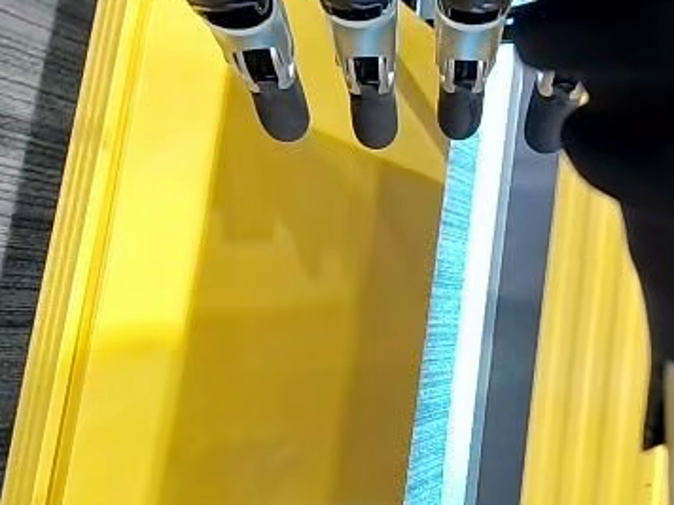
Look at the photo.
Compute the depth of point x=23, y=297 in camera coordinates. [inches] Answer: 19.4 inches
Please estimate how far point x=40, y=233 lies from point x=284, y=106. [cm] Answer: 39.8 centimeters
